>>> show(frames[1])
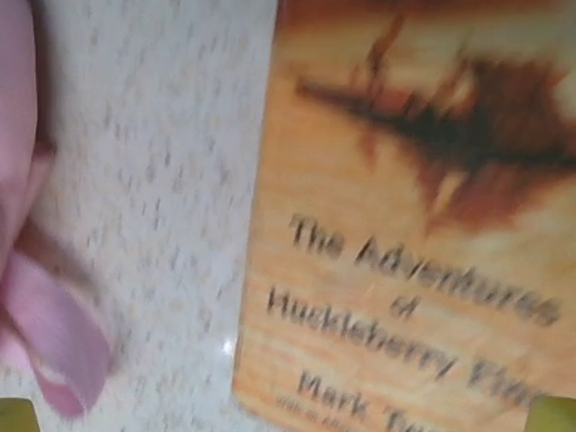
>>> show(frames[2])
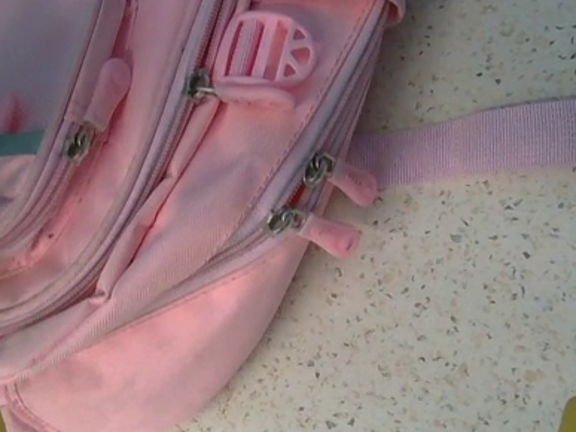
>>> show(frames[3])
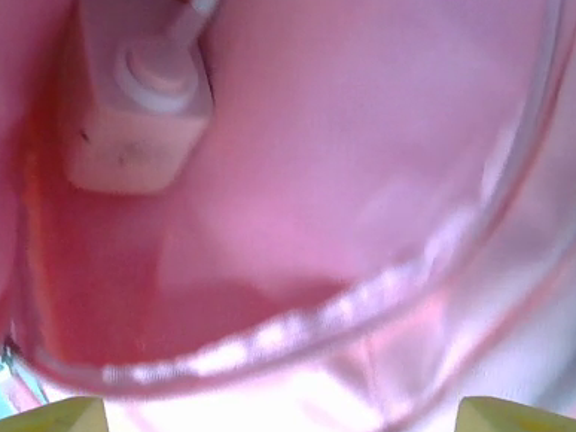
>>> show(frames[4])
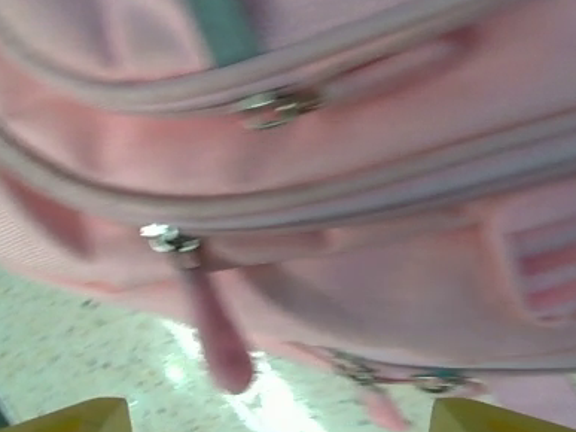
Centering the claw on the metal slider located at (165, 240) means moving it 2.7 cm left and 0.4 cm up.
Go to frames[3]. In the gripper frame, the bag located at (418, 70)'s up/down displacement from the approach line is 3.6 cm up.
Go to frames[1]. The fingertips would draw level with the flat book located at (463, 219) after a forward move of 6.2 cm.
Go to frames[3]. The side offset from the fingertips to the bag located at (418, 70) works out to 3.8 cm right.
